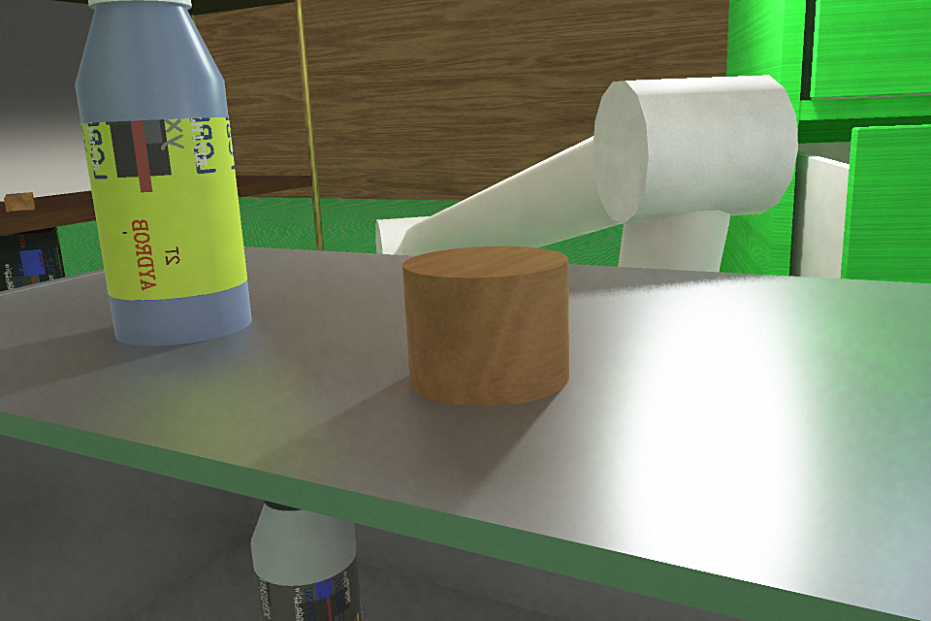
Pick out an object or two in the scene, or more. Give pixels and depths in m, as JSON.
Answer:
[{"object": "bottle", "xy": [304, 566], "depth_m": 0.319}]

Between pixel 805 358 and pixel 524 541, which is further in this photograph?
pixel 805 358

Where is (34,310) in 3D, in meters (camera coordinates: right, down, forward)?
(-0.169, 0.000, 0.304)

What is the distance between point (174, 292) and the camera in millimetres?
244

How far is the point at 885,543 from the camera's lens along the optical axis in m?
0.121

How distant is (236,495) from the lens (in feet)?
1.548

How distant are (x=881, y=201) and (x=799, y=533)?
1.197ft

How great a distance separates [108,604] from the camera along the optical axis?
0.396 meters

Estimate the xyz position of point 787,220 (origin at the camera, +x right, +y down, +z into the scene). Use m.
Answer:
(0.231, -0.064, 0.555)

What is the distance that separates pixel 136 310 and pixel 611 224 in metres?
0.286

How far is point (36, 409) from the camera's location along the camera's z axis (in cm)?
19.6

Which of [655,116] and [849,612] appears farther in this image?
[655,116]

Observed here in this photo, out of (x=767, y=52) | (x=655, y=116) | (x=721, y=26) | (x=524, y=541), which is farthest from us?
(x=721, y=26)

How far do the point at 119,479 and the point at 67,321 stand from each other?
14.2 centimetres

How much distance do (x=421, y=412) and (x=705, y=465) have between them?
0.066 meters

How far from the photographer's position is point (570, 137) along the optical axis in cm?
362.6

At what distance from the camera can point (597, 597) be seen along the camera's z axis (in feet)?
1.243

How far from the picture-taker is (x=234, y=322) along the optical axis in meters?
0.259
